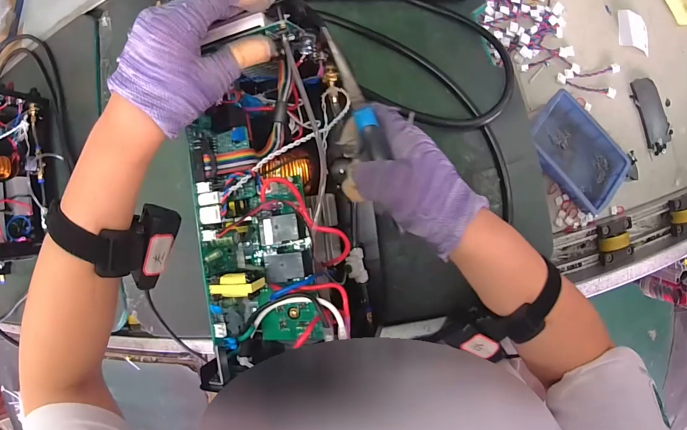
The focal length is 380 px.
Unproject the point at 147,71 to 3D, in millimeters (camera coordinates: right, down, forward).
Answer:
(-118, -88, 200)

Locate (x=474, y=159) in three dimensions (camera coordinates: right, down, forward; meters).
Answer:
(0.153, -0.060, 0.422)

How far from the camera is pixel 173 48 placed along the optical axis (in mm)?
194

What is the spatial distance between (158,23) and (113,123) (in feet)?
0.25

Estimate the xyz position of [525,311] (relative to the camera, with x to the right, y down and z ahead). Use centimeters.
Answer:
(15.1, 8.0, 28.1)

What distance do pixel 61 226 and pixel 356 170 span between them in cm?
21.3

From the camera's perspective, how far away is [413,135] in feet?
0.90

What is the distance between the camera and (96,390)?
239 millimetres

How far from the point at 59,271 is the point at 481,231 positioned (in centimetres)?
30.1

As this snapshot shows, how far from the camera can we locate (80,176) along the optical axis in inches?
8.54

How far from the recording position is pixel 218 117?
0.30 m

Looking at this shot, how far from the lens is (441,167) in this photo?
0.27m

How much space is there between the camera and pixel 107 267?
227mm

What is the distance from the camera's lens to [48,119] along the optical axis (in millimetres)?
537

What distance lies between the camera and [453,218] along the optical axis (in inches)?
9.92

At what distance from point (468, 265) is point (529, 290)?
0.182 ft

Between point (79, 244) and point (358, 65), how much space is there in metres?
0.35

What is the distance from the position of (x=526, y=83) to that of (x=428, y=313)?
342 millimetres
